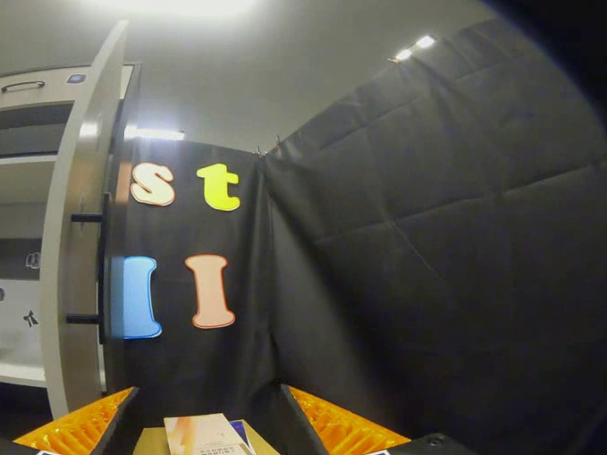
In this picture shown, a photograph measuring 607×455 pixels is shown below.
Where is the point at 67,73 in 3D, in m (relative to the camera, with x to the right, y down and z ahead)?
(-0.481, -0.455, 0.407)

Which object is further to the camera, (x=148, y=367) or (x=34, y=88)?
(x=148, y=367)

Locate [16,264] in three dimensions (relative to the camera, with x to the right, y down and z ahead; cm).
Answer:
(-69.8, 7.4, 43.7)

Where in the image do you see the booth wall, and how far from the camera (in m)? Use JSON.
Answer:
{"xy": [442, 236], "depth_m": 0.733}

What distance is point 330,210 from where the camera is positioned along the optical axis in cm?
108.9

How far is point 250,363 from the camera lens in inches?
42.87

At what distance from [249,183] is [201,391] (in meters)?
1.135

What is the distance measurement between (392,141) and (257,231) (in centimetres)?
77.6

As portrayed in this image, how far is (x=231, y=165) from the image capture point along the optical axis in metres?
1.419

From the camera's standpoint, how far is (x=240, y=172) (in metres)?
1.443

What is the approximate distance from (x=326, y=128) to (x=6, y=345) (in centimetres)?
141.8

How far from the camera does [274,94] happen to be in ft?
6.741

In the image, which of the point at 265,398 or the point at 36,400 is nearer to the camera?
the point at 36,400

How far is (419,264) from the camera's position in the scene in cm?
77.4

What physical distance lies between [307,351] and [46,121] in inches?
47.06

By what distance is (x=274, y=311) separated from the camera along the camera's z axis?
1186 millimetres

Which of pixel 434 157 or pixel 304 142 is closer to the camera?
pixel 434 157

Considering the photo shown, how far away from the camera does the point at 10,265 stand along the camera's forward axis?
0.425m
